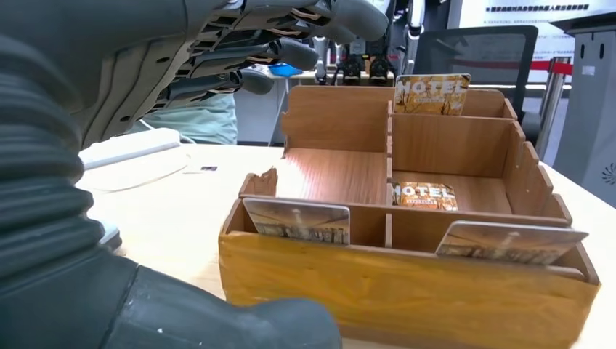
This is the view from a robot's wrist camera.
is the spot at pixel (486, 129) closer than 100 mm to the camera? No
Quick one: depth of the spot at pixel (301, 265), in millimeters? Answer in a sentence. It's roughly 181 mm from the lens.
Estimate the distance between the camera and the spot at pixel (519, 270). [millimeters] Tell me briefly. 158 mm or so.
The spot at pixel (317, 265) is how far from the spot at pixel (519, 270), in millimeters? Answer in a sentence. It comes to 104 mm.
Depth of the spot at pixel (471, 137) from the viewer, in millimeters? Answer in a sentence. Its depth is about 256 mm.
